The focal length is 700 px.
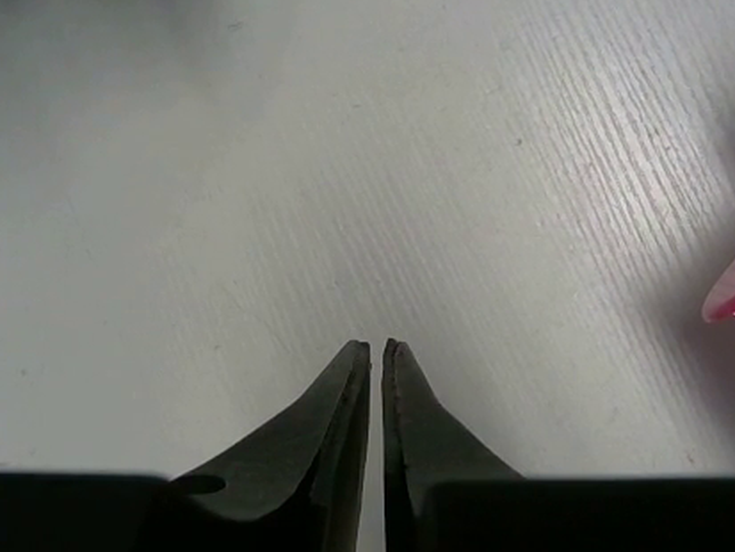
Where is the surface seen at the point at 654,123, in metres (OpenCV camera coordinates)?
(0.113, -0.060, 0.268)

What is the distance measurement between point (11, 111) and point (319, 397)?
30.7 centimetres

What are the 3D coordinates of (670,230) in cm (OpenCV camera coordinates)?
(11.8, -1.8, 26.5)

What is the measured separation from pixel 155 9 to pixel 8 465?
0.749ft

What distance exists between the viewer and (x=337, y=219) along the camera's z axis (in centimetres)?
30.2

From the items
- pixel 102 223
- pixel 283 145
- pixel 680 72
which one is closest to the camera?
pixel 680 72

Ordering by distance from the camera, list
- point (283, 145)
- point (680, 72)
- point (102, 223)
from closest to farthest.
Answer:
point (680, 72), point (283, 145), point (102, 223)

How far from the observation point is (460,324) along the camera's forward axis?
28.6 centimetres

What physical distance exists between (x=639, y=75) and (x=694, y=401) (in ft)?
0.42

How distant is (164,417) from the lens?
32.1 centimetres

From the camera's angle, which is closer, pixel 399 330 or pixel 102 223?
pixel 399 330

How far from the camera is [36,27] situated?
34.6 centimetres

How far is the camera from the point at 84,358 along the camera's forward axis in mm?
333

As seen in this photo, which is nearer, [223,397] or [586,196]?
[586,196]

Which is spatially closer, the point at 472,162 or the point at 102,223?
the point at 472,162

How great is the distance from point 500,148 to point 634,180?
5.5 cm

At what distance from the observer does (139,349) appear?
0.33 meters

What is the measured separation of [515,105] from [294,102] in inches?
3.78

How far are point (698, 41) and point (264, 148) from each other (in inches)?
7.26

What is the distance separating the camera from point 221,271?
31.5 centimetres

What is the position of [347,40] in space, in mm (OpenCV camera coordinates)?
(-8, -102, 303)

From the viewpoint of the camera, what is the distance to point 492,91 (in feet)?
0.94

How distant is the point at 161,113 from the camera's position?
326 mm
